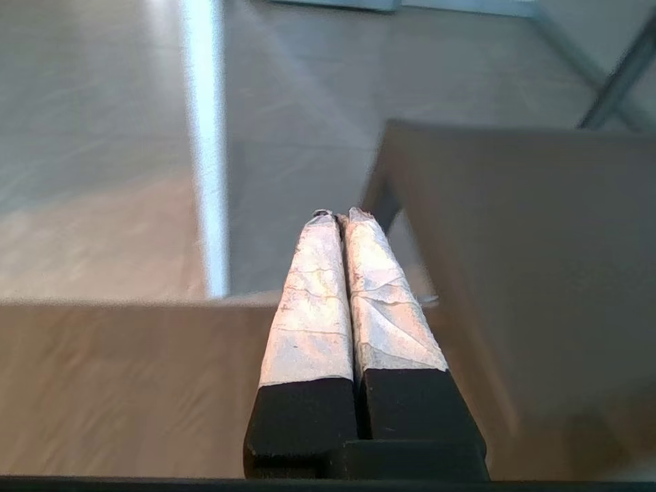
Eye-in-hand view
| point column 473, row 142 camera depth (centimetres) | 53.1 |
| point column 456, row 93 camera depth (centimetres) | 186.0 |
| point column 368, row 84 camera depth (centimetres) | 180.2 |
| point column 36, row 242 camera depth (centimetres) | 103.4 |
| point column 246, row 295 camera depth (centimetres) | 104.0 |
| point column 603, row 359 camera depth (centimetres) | 34.9 |
